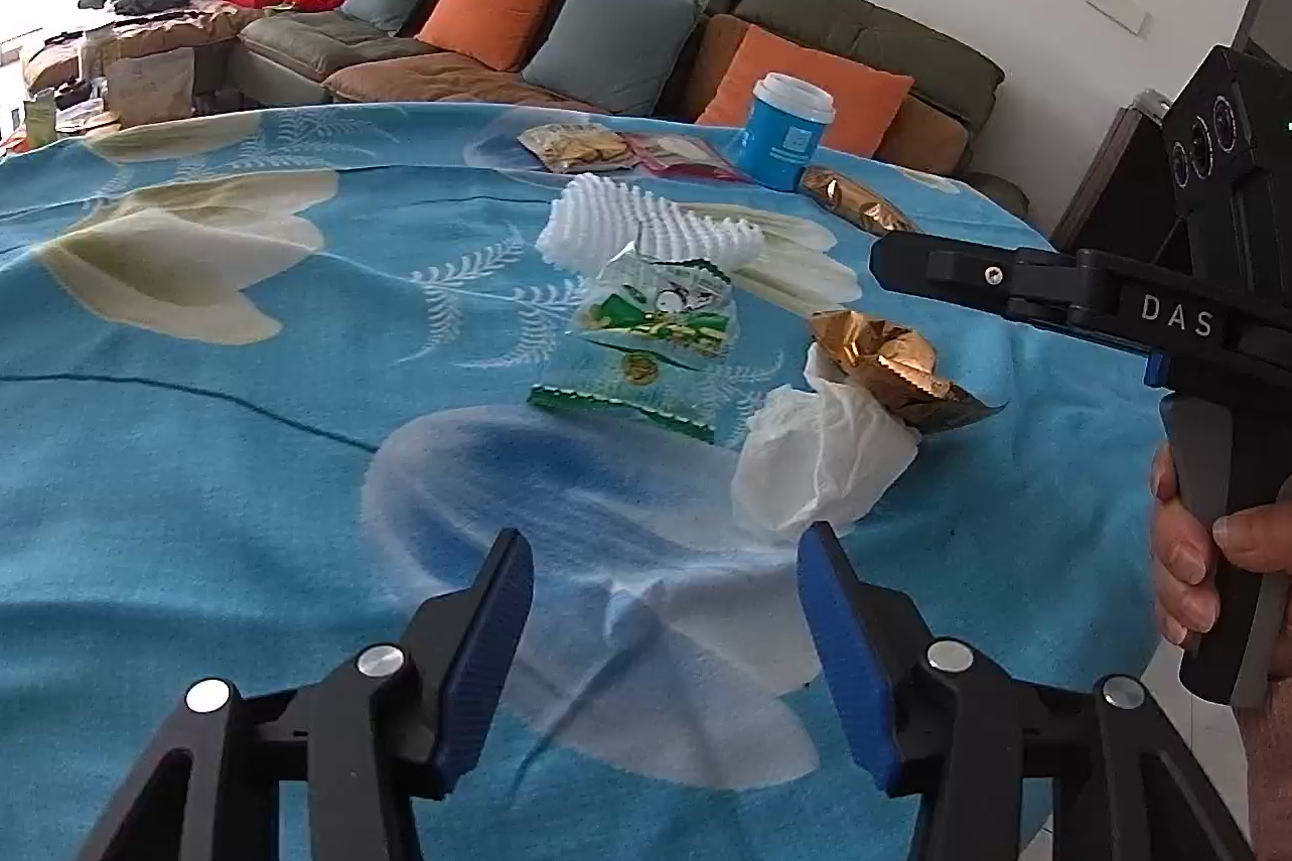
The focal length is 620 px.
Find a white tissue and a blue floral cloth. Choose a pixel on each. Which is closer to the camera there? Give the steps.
White tissue: pixel (822, 455), depth ≈ 18.7 cm
Blue floral cloth: pixel (190, 406), depth ≈ 14.9 cm
Depths: 14.9 < 18.7
Closer to the camera: blue floral cloth
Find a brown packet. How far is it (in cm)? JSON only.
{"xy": [900, 379], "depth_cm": 20.9}
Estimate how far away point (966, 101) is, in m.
1.256
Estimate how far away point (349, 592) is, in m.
0.129
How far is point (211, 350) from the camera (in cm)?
16.7
